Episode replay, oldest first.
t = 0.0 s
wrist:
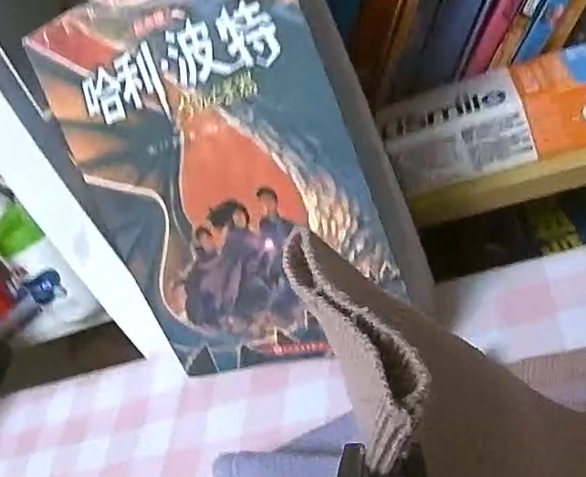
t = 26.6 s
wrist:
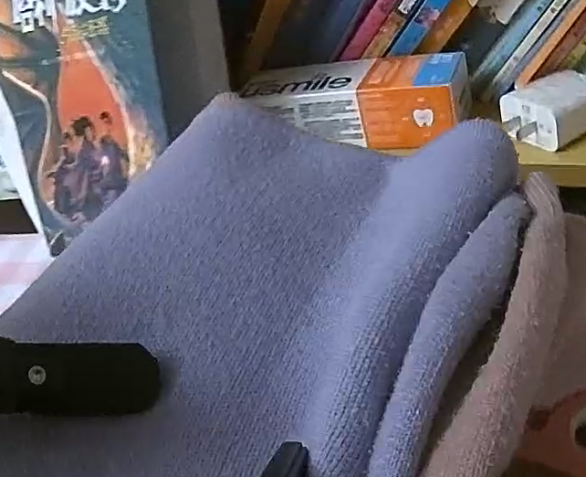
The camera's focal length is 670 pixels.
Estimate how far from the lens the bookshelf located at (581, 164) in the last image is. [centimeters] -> approx. 34.1 centimeters
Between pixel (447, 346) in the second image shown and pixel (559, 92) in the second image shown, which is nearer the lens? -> pixel (447, 346) in the second image shown
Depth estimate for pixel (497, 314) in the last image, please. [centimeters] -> approx. 12.9 centimeters
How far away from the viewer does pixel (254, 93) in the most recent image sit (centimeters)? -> approx. 42.9 centimeters
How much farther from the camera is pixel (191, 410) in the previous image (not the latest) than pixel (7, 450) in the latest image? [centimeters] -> 24.5 centimeters
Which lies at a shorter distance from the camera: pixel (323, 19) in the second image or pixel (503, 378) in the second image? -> pixel (503, 378) in the second image
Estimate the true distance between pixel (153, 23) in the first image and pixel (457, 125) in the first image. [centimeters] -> approx. 17.3 centimeters
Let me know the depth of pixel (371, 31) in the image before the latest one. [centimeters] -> approx. 39.5 centimeters
